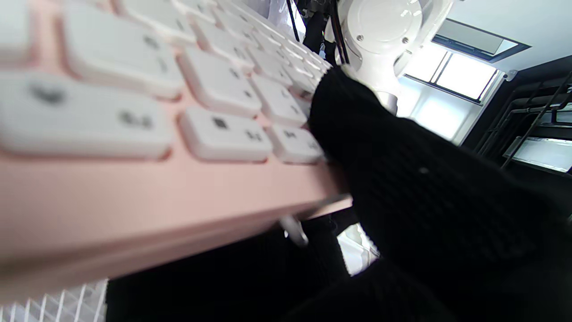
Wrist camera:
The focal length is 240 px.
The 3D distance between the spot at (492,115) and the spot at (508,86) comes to 40.3 centimetres.
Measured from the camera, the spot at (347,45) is 26.6 centimetres away.
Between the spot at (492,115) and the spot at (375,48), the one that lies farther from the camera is the spot at (492,115).
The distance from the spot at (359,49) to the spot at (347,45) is 1.5 centimetres.
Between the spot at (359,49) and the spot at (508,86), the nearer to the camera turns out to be the spot at (359,49).
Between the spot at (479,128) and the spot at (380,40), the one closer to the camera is the spot at (380,40).
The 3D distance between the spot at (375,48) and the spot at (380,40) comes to 0.9 centimetres.
